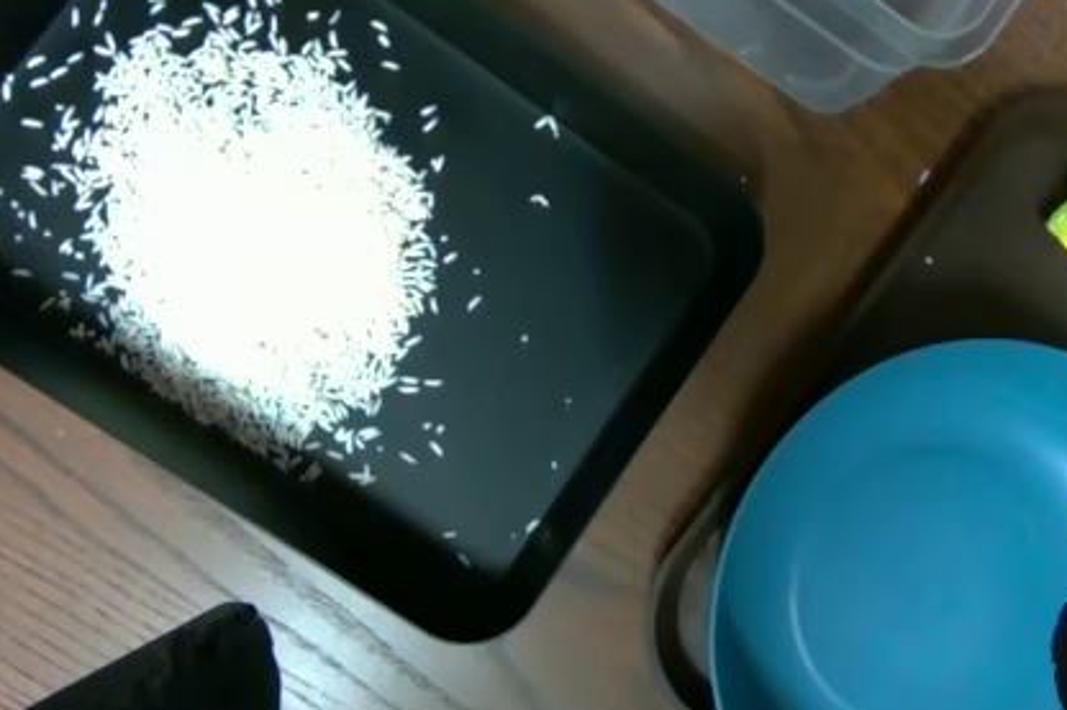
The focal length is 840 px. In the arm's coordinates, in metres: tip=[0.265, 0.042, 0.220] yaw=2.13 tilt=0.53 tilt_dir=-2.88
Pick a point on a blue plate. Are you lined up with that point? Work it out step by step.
Blue plate: at (981, 490)
Spot straight below the gripper: (558, 463)
Gap right in the image ≈ 0.172 m
Gap up in the image ≈ -0.012 m
Image right, in the arm's axes = (cos(yaw), sin(yaw)) = (cos(2.13), sin(2.13)) = (-0.531, 0.848)
Image up, in the arm's axes = (-sin(yaw), cos(yaw)) = (-0.848, -0.531)
Move = gap right × image right + gap up × image up = 0.172 × (-0.531, 0.848) + (-0.012) × (-0.848, -0.531) = (-0.081, 0.152) m
Goal = tip + move = (0.265, 0.042) + (-0.081, 0.152) = (0.184, 0.194) m
Length of the move = √((-0.081)² + 0.152²) = 0.172 m
Lined up (within 0.02 m)? 0.172 ≥ 0.02, so no
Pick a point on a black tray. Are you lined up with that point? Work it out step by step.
Black tray: at (611, 272)
Spot straight below the gripper: (558, 463)
Gap right in the image ≈ 0.020 m
Gap up in the image ≈ 0.074 m
Image right, in the arm's axes = (cos(yaw), sin(yaw)) = (cos(2.13), sin(2.13)) = (-0.531, 0.848)
Image up, in the arm's axes = (-sin(yaw), cos(yaw)) = (-0.848, -0.531)
Move = gap right × image right + gap up × image up = 0.020 × (-0.531, 0.848) + 0.074 × (-0.848, -0.531) = (-0.073, -0.022) m
Goal = tip + move = (0.265, 0.042) + (-0.073, -0.022) = (0.192, 0.020) m
Length of the move = √((-0.073)² + (-0.022)²) = 0.076 m
Lined up (within 0.02 m)? 0.076 ≥ 0.02, so no
